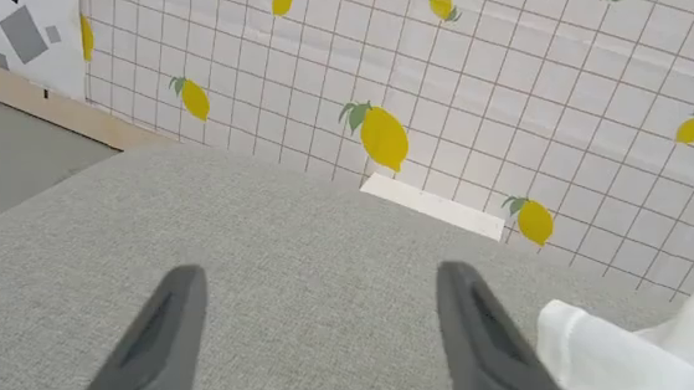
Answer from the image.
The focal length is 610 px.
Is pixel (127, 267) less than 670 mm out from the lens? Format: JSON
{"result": true}
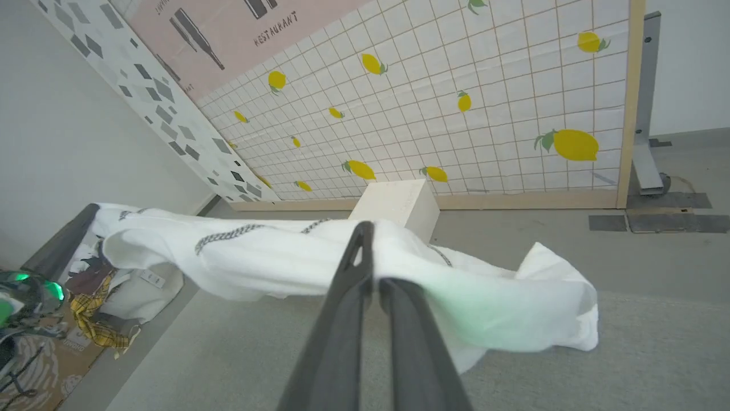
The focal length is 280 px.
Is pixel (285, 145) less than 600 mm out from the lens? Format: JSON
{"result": false}
